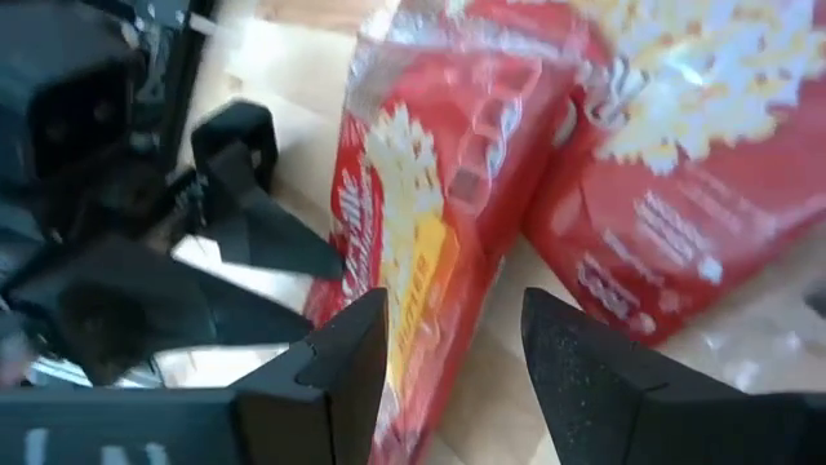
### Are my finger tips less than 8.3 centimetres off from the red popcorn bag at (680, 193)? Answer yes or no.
yes

